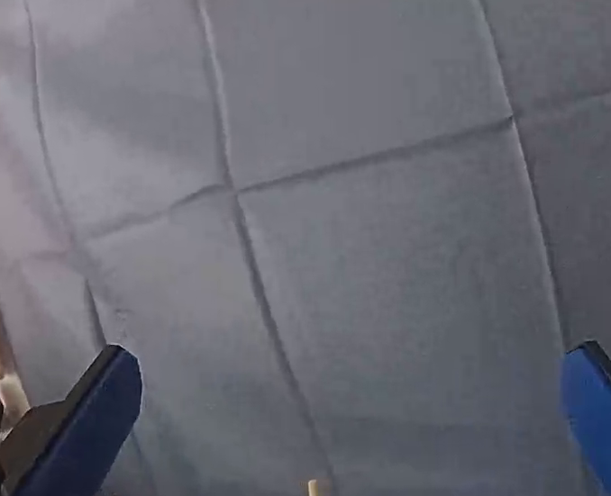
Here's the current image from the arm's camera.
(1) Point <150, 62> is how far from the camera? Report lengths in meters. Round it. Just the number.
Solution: 0.43
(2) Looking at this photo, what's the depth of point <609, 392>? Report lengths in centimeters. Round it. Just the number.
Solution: 9
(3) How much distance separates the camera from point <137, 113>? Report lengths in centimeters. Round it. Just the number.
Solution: 44
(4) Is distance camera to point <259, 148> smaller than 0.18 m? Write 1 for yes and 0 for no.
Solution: 0
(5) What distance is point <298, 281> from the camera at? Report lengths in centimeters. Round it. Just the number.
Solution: 40
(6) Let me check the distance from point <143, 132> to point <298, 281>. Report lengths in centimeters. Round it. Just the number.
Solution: 18
